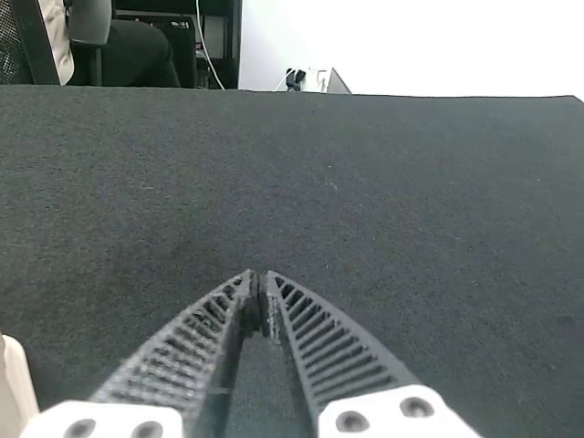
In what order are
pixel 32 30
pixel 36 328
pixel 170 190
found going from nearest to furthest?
pixel 36 328, pixel 170 190, pixel 32 30

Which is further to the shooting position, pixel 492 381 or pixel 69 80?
pixel 69 80

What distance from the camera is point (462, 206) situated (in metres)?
0.312

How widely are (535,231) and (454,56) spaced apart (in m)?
0.879

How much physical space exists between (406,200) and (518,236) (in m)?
0.081

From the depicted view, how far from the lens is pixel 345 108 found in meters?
0.393

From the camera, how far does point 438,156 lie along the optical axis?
35.6 cm

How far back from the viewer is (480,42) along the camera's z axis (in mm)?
974

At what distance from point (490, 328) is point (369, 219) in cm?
10.0

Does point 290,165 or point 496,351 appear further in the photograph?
point 290,165

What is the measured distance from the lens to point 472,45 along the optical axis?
99.3cm

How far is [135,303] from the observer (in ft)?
0.721

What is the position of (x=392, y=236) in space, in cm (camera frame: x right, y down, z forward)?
(7.2, 1.6, 28.0)

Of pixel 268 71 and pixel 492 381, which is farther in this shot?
pixel 268 71

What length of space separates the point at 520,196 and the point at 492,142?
7.4 centimetres

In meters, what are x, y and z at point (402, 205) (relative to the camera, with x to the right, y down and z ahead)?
(0.085, -0.005, 0.304)

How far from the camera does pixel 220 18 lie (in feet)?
4.839

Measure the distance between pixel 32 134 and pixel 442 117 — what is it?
355mm

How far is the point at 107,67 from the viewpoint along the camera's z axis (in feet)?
2.367

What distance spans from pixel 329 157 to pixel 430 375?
18.1 cm

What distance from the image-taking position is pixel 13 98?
340 mm

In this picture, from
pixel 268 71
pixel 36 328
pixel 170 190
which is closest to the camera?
pixel 36 328

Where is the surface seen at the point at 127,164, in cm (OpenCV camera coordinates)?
(-11.4, -3.4, 29.7)
